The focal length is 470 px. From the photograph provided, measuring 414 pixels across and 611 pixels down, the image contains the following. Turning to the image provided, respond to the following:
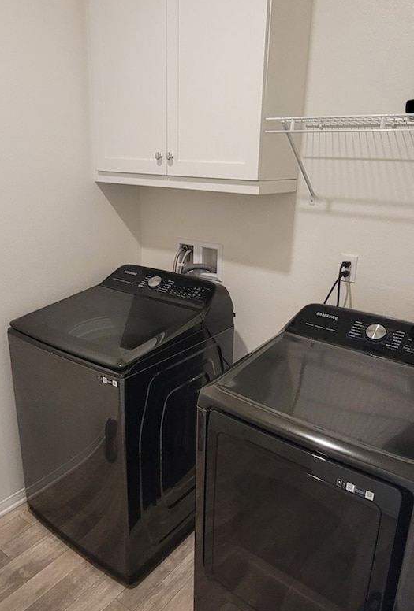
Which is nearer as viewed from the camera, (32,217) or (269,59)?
(269,59)

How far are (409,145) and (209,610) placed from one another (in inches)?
62.9

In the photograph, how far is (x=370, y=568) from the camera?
3.30 feet

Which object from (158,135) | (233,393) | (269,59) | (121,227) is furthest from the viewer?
(121,227)

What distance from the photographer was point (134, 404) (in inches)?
58.0

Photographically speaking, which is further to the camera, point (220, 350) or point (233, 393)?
point (220, 350)

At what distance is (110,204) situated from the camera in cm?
215

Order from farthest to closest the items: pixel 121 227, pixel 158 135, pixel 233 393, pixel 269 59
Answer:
pixel 121 227
pixel 158 135
pixel 269 59
pixel 233 393

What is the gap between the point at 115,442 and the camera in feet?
4.88

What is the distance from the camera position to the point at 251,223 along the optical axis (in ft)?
6.34

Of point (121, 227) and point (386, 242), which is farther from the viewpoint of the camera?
point (121, 227)

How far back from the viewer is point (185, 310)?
177 cm

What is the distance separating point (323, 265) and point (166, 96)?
83 centimetres

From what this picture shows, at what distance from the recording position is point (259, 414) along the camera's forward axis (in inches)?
44.5

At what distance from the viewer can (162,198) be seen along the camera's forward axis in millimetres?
2201

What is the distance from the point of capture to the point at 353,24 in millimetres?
1565

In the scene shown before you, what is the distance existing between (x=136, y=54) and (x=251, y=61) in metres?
0.50

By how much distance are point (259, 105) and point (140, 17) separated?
0.58 meters

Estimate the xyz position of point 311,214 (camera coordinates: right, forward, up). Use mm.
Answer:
(388, 1772, 337)

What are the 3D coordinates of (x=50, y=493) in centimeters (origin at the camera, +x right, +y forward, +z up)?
(-62, 183, -74)

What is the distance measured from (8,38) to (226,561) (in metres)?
1.82

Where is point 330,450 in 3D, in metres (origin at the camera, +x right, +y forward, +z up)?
(0.27, 1.01, -0.32)

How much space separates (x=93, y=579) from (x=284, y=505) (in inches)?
38.3
